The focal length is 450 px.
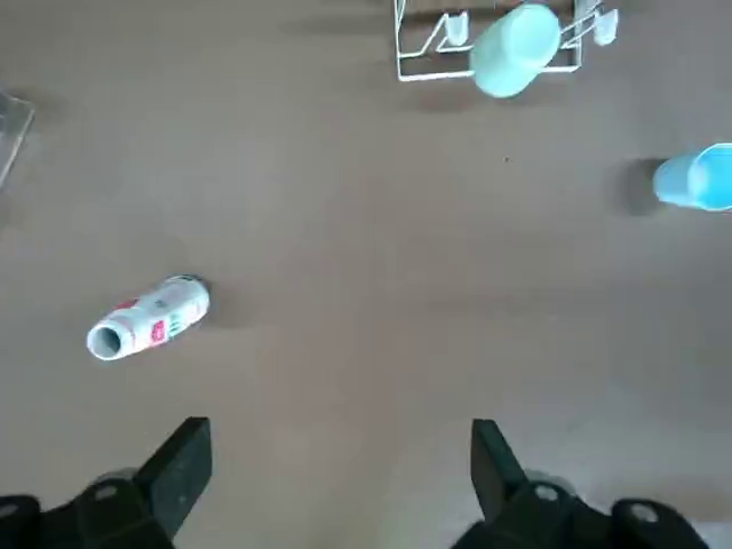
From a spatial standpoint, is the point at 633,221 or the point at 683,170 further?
the point at 633,221

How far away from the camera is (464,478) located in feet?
2.176

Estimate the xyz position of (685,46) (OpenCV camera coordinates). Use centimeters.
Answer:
(40.3, -29.8, 55.9)

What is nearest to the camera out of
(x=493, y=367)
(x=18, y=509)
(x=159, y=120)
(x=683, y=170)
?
(x=18, y=509)

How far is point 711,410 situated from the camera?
649 millimetres

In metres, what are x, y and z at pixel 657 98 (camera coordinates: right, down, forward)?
(0.375, -0.236, 0.570)

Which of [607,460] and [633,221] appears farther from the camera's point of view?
[607,460]

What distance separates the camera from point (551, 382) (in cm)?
63.8

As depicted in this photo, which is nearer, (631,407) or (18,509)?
(18,509)

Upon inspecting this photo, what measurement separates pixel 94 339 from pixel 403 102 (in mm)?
446

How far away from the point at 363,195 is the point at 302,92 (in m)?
0.151

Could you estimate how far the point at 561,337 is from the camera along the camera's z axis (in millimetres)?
626

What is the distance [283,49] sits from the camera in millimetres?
555

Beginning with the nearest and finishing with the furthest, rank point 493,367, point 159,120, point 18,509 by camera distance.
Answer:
point 18,509 → point 159,120 → point 493,367

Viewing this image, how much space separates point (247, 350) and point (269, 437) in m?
0.136

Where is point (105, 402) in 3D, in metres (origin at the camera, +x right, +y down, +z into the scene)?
(-0.380, 0.176, 0.637)

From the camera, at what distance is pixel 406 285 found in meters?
0.610

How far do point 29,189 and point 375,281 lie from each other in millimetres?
476

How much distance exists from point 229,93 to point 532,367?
55.4cm

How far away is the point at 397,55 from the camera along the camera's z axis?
550 millimetres

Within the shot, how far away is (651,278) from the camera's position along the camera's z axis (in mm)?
613

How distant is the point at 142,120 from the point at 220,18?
162 mm

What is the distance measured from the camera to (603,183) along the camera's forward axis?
58.9 cm
